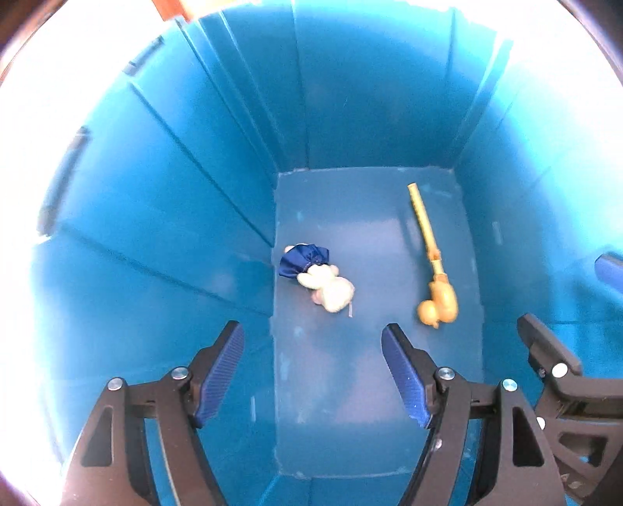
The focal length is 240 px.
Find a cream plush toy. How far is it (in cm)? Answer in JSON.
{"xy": [334, 292], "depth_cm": 27.9}
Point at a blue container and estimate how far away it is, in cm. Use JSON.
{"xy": [267, 127], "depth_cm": 29.1}
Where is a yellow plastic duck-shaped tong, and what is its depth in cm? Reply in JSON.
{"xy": [438, 310], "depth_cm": 27.1}
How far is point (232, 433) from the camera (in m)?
0.180
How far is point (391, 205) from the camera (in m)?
0.342
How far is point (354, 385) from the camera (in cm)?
28.6
